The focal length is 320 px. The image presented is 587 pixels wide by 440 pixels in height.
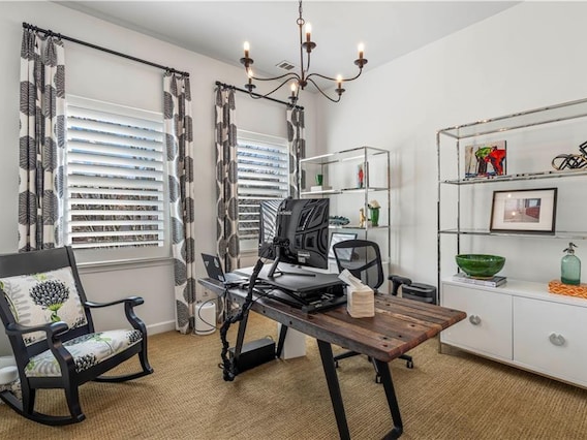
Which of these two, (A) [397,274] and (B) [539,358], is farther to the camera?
(A) [397,274]

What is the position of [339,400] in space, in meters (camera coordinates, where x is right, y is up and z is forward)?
(0.23, -0.90, 1.59)

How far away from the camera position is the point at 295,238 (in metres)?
1.87

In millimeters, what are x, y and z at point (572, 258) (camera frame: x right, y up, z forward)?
(1979, -275, 2207)

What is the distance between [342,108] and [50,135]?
3233mm

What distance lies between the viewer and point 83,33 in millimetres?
2879

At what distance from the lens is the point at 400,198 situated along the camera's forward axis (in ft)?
11.9

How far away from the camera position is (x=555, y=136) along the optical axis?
2493 mm

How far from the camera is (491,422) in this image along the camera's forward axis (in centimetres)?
184

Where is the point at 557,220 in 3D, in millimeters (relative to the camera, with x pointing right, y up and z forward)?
(2116, -4, 2492)

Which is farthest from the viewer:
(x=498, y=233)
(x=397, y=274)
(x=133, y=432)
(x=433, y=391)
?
(x=397, y=274)

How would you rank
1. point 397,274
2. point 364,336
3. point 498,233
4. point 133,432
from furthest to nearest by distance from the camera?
1. point 397,274
2. point 498,233
3. point 133,432
4. point 364,336

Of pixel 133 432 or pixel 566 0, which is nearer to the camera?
pixel 133 432

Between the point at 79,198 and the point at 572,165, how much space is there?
403cm

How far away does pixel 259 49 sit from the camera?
3.45m

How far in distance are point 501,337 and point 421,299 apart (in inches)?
29.5

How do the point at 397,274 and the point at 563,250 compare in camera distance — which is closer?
the point at 563,250

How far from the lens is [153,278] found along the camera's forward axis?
3298mm

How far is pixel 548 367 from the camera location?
85.1 inches

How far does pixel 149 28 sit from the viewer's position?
3.15 metres

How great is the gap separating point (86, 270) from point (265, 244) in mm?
1863

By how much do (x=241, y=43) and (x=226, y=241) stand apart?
2.14 m

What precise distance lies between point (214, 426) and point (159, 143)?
2.63 meters
